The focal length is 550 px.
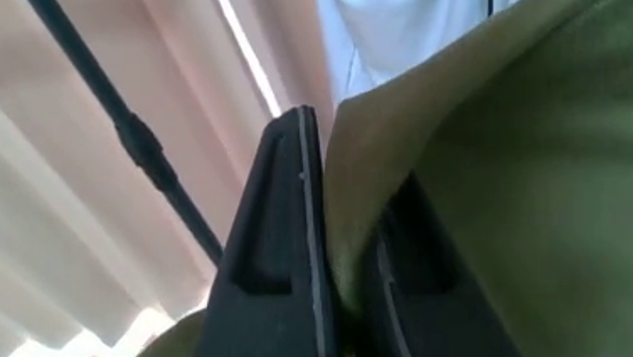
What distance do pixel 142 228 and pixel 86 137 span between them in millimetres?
262

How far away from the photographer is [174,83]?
0.775 m

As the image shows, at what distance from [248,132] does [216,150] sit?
0.066 meters

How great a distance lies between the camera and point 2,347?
1.314 metres

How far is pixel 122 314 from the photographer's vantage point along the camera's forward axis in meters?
1.288

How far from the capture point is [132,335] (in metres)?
1.364

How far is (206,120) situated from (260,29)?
17.0 cm

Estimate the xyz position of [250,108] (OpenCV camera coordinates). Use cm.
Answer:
(-10.5, -10.9, 84.4)

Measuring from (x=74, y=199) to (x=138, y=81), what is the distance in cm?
32.5

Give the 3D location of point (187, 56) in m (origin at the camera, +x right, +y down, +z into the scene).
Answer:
(-0.180, -0.171, 0.747)

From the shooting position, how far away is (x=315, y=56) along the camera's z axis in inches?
34.21

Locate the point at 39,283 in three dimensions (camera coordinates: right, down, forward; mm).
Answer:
(-587, 222, 1134)

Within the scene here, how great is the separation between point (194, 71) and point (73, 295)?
2.275 ft

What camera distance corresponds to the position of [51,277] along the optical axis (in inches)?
44.15

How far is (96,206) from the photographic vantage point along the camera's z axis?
3.239 feet

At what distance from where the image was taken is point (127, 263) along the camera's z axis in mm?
1137

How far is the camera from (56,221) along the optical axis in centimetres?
99.7
